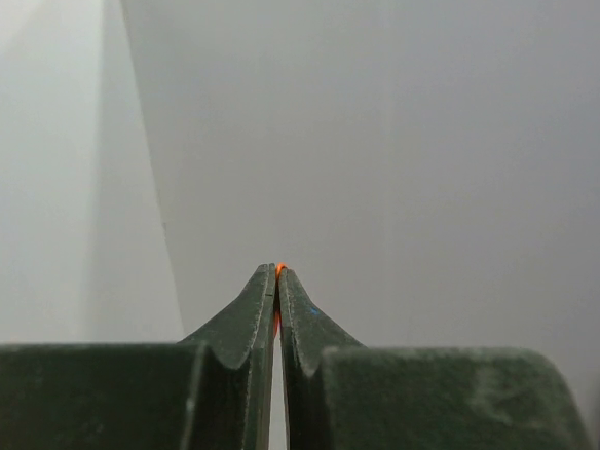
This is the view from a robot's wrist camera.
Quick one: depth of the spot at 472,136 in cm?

58.8 cm

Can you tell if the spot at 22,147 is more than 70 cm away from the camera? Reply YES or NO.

NO

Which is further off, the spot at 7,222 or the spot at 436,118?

The spot at 436,118

